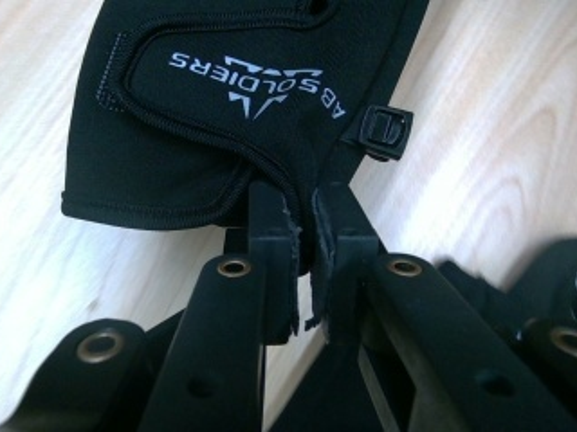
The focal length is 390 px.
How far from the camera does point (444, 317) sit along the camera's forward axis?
0.064m

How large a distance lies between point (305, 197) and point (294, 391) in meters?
0.073

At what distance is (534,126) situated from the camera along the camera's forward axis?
0.558 feet

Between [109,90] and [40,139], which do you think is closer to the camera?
[109,90]

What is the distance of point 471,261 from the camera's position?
0.514 ft

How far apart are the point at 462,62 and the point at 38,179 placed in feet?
0.603

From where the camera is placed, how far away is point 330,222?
87 millimetres

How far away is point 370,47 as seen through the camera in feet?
0.331

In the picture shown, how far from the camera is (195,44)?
9.3cm

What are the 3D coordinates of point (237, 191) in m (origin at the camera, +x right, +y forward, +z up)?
(-0.013, 0.099, 0.006)

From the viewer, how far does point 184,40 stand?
9.3 centimetres

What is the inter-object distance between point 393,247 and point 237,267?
93 millimetres

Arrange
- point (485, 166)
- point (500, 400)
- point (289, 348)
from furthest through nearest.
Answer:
point (485, 166) > point (289, 348) > point (500, 400)

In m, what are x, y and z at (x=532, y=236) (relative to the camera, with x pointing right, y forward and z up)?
(0.097, 0.161, -0.008)

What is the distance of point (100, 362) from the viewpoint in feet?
0.183

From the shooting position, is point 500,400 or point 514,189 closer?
point 500,400

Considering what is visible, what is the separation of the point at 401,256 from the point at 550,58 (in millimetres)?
154

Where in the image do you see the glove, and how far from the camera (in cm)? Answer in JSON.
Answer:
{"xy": [247, 99], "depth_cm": 9.5}
